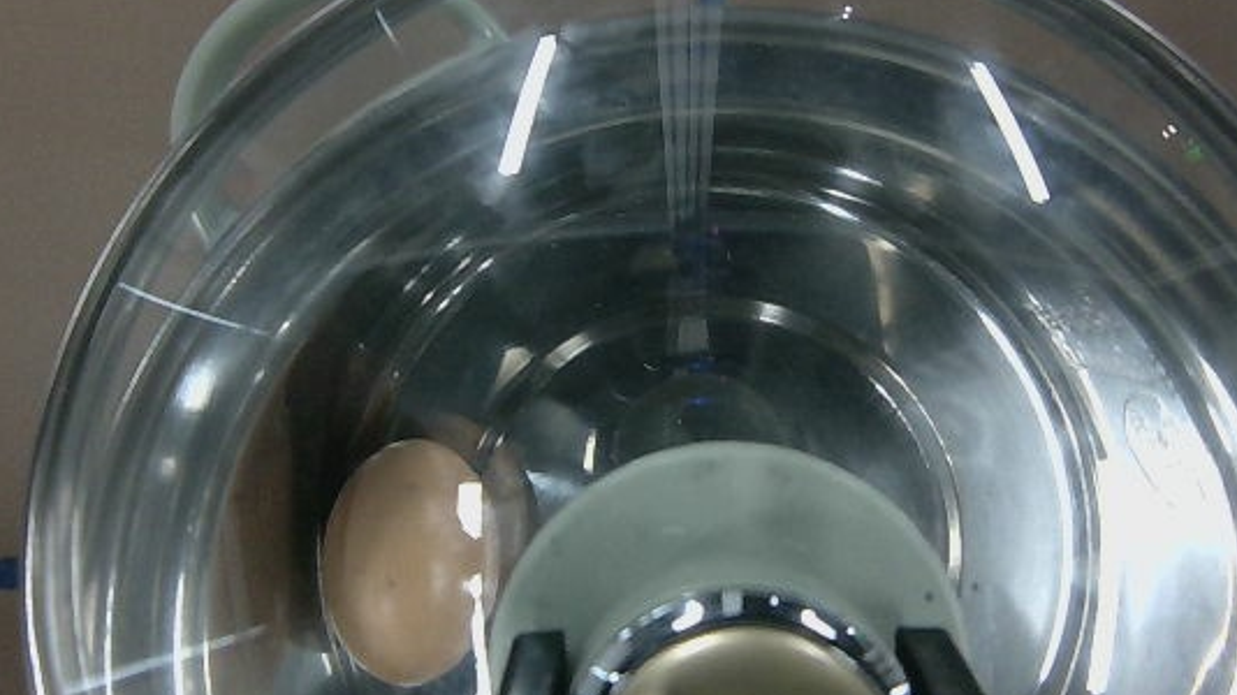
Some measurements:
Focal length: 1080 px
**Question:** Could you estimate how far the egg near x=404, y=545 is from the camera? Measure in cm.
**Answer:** around 25.4 cm

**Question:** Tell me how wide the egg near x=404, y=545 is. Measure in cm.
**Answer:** around 3.9 cm

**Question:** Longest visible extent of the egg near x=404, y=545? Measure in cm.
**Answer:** around 5.8 cm

